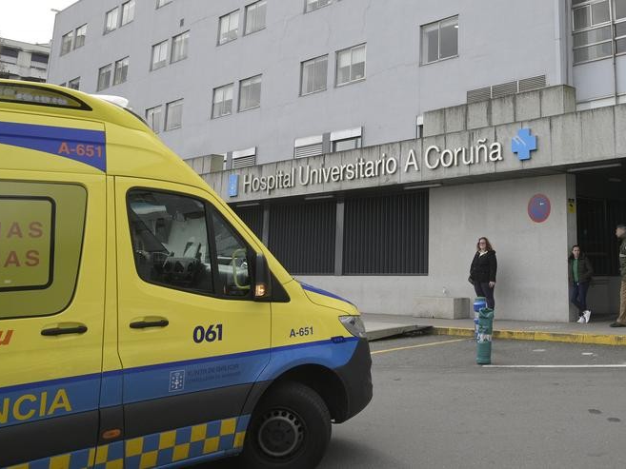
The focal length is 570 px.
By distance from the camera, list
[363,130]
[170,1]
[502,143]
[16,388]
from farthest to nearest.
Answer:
1. [170,1]
2. [363,130]
3. [502,143]
4. [16,388]

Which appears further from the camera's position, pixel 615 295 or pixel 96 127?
pixel 615 295

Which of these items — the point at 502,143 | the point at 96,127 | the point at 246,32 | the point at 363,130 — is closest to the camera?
the point at 96,127

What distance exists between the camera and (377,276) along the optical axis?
54.3 ft

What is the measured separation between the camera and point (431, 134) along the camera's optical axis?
15.6m

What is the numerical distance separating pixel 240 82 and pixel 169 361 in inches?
852

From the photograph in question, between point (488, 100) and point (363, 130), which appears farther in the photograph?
point (363, 130)

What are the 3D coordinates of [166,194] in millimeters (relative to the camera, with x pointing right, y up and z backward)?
(-935, 255, -3634)

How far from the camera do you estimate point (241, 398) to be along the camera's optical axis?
3.65m

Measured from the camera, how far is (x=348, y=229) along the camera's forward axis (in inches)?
694

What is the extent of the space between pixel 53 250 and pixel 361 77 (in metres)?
17.6

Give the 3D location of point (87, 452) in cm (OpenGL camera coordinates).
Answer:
(-121, -117, -305)

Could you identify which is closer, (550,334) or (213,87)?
(550,334)

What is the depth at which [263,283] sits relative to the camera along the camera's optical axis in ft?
12.5

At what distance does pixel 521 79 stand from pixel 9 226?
15482 millimetres

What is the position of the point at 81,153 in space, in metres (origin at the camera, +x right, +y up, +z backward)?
(-1.35, 0.47, -3.32)

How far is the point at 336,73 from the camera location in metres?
20.2

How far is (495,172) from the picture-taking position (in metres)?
13.1

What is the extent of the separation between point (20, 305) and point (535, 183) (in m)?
12.6

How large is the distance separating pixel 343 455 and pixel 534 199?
10601mm

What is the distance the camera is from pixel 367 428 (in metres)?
5.21

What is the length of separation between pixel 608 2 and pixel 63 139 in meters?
16.5

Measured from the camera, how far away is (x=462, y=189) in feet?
48.9
